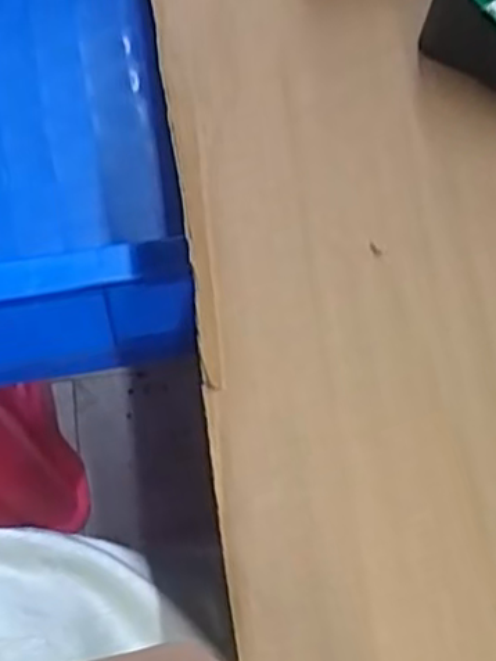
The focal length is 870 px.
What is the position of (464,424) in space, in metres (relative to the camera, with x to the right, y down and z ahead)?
(0.063, 0.028, 0.253)

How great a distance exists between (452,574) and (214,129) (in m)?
0.16

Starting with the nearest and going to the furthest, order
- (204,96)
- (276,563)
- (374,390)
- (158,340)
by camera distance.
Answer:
(276,563)
(374,390)
(204,96)
(158,340)

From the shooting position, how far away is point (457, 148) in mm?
295

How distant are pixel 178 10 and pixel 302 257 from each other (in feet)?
0.32

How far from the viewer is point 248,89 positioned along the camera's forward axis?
0.972 feet

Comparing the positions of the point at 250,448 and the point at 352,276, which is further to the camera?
the point at 352,276

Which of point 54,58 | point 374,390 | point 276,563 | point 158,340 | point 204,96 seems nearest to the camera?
point 276,563

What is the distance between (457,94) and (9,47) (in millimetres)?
419

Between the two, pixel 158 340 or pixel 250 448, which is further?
pixel 158 340

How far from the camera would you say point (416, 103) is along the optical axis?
301 mm

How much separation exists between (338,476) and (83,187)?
388 millimetres

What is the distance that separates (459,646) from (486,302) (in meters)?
0.10

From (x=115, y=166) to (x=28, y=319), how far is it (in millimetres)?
173

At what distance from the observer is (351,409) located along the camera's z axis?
0.26 meters

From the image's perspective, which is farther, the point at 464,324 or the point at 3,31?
the point at 3,31

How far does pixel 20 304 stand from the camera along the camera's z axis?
0.42m

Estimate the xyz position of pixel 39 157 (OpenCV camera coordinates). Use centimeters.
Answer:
(-13.8, -11.3, 59.4)

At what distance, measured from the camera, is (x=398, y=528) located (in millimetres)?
239

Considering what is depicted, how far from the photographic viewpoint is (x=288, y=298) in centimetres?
26.9

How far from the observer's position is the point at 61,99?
2.012 feet

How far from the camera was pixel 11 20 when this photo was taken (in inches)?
25.27

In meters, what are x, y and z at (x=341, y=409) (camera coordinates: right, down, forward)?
(0.027, 0.023, 0.255)
